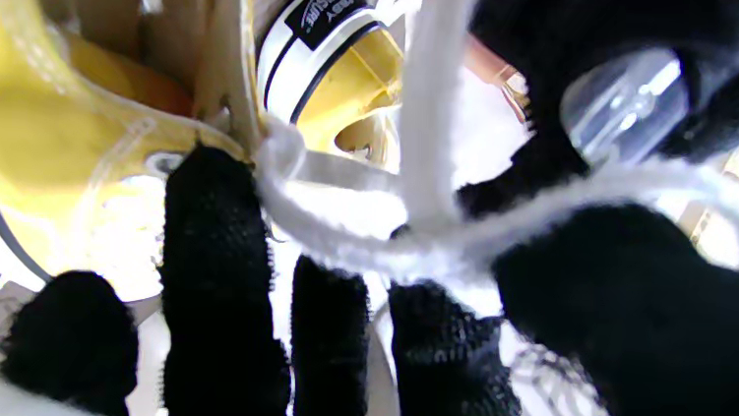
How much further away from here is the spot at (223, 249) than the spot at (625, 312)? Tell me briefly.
Approximately 2.9 cm.
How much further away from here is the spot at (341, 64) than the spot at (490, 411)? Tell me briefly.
Approximately 12.7 cm.
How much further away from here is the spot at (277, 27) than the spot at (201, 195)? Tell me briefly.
Approximately 13.9 cm.
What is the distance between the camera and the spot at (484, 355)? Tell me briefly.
Close to 10.7 cm.
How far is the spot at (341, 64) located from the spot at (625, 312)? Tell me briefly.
About 18.6 cm, straight-line.
